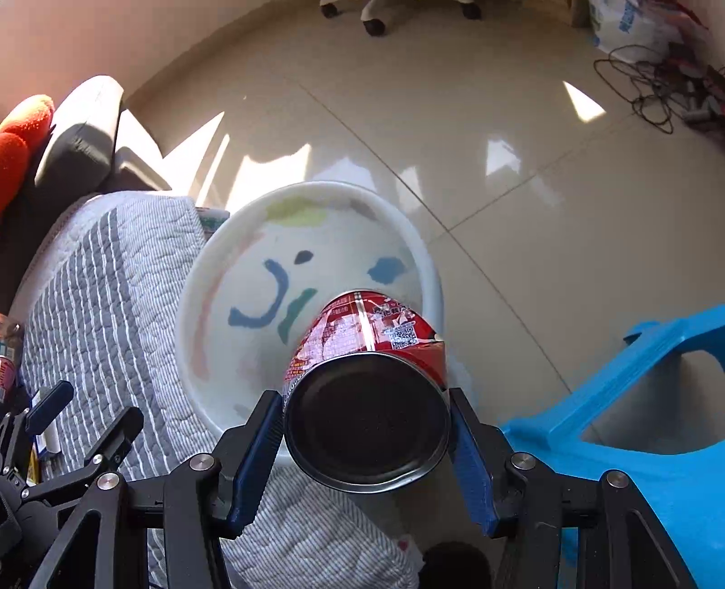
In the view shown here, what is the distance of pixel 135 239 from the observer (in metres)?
0.267

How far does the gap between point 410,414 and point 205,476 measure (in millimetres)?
64

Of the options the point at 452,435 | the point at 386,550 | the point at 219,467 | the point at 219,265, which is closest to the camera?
the point at 219,467

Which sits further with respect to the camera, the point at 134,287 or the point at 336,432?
the point at 134,287

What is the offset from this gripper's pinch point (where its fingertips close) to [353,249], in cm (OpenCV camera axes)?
(-0.4, -8.1, 9.5)

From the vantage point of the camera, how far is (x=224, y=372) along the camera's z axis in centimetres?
20.5

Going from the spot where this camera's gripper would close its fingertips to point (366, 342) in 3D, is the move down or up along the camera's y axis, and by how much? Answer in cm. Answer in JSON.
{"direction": "up", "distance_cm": 2.5}

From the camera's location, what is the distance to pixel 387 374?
0.310 feet

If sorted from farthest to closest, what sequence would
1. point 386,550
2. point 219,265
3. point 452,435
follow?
point 219,265
point 386,550
point 452,435

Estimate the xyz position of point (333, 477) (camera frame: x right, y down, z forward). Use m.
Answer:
(-0.008, 0.057, 0.093)

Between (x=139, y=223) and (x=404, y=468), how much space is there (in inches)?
13.68

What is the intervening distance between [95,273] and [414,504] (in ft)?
1.661

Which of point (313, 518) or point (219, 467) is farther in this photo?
point (313, 518)

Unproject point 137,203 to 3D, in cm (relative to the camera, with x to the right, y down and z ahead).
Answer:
(-26.0, -12.5, 27.9)

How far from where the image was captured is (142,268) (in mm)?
265

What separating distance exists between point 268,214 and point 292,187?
2.7cm

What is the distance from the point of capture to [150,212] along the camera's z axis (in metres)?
0.273

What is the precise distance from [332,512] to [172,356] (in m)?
0.182

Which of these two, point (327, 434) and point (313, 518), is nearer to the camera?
point (327, 434)

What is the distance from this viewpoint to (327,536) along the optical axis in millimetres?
162

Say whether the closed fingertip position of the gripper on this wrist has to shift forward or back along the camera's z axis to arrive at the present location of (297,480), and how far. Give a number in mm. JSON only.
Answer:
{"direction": "forward", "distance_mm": 53}

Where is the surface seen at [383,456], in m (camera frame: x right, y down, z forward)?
(0.009, 0.049, 0.093)

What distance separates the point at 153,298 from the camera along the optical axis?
0.834 ft

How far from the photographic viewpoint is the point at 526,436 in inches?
10.29

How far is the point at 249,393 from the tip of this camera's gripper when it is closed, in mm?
118

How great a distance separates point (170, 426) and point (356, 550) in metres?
0.177

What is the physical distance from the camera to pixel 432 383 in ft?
0.303
